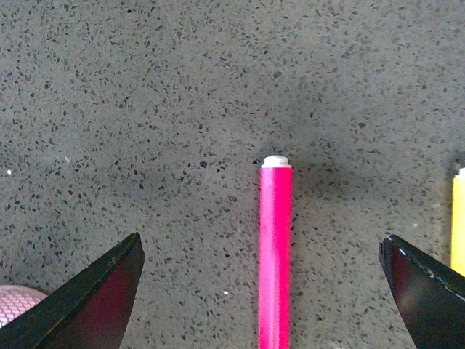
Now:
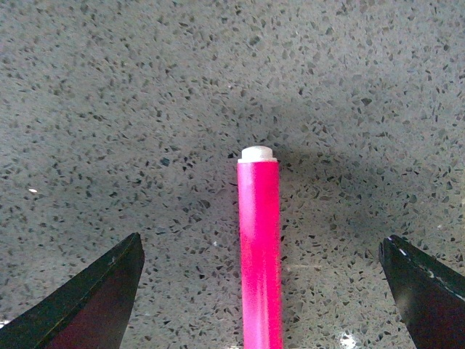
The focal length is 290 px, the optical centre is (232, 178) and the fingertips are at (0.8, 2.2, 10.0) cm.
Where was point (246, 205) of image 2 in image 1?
[266, 201]
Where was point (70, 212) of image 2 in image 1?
[126, 200]
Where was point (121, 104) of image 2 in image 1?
[171, 117]
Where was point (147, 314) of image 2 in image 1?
[182, 284]
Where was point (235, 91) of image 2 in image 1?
[261, 112]
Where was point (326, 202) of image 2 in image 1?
[328, 202]
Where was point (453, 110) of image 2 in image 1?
[428, 135]
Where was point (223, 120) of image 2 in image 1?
[250, 134]
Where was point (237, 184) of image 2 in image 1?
[260, 184]
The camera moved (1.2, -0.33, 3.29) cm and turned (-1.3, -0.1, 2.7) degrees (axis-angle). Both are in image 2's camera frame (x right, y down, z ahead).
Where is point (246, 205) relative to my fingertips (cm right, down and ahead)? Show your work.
In image 1: (266, 201)
Lens distortion: small
Corrected for the turn = (266, 201) rotated by (1.3, 0.1, -2.7) degrees = (267, 193)
Shift in x = 267 − 246 = 21 px
Pixels from centre = 267 − 232 = 35 px
Depth = (focal length × move right − pixels from centre × move ahead) ÷ shift = (290 × 1.2 − 35 × 3.29) ÷ 21 = (348 − 115.15) ÷ 21 = 232.85 ÷ 21 = 11.1 cm
Right of the camera = (x − centre x) × depth ÷ focal length = (246 − 232) × 11.1 ÷ 290 = 0.5 cm
Down from the camera = (y − centre y) × depth ÷ focal length = (205 − 178) × 11.1 ÷ 290 = 1.0 cm
Offset = (right, down, depth) − fingertips = (0.5, 1.0, 11.1) − (0.8, 2.2, 10.0) = (-0.3, -1.2, 1.1) cm
Would closing now pinch that exact spot? no
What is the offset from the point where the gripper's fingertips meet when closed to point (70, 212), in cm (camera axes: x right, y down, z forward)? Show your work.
In image 1: (126, 200)
Lens distortion: small
Corrected for the turn = (126, 200) rotated by (1.3, 0.1, -2.7) degrees = (128, 198)
Shift in x = 128 − 70 = 58 px
Pixels from centre = 128 − 232 = -104 px
Depth = (focal length × move right − pixels from centre × move ahead) ÷ shift = (290 × 1.2 − (-104) × 3.29) ÷ 58 = (348 − (-342.16)) ÷ 58 = 690.16 ÷ 58 = 11.9 cm
Right of the camera = (x − centre x) × depth ÷ focal length = (70 − 232) × 11.9 ÷ 290 = -6.6 cm
Down from the camera = (y − centre y) × depth ÷ focal length = (212 − 178) × 11.9 ÷ 290 = 1.4 cm
Offset = (right, down, depth) − fingertips = (-6.6, 1.4, 11.9) − (0.8, 2.2, 10.0) = (-7.4, -0.8, 1.9) cm
Would closing now pinch that exact spot? no
